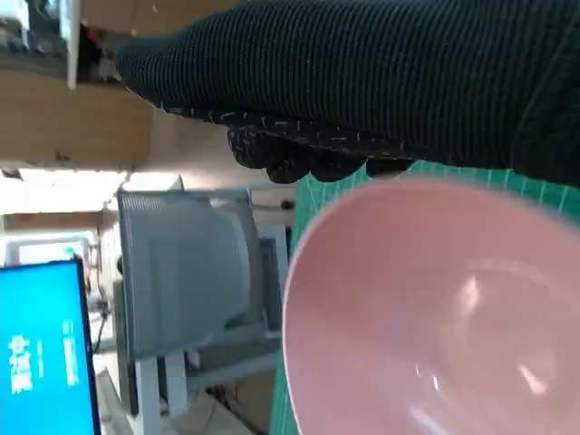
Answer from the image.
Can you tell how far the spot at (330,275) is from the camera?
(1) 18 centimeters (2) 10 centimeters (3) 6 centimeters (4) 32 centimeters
1
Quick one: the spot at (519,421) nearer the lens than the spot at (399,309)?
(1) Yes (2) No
1
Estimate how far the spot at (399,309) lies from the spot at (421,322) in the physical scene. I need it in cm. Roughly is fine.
1 centimeter
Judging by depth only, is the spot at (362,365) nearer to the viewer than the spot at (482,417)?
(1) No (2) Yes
1
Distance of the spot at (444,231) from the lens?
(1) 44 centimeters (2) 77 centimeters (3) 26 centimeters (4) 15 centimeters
4
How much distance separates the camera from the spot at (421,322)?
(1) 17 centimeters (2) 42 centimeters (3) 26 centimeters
1
